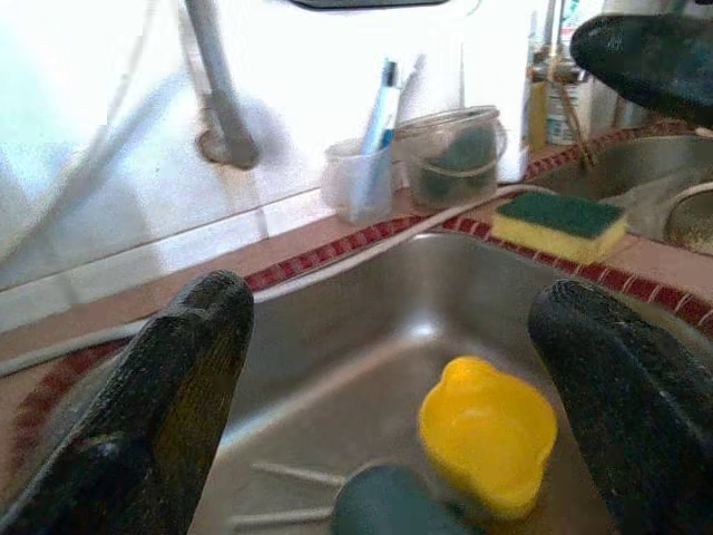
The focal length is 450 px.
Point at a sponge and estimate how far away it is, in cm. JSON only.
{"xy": [557, 223], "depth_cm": 38.5}
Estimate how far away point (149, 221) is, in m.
0.41
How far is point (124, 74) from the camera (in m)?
0.32
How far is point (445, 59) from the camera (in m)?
0.54
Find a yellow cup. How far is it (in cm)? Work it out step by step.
Pixel: (487, 433)
Edge pixels: (427, 394), (544, 470)
Span in pixels = sqrt((544 - 427)^2 + (470 - 394)^2) = 140 px
True span: about 10.7 cm
Depth = focal length * true span / span in pixels = 450 * 10.7 / 140 = 34.4 cm
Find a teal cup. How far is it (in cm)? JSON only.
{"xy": [384, 507], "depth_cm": 30.0}
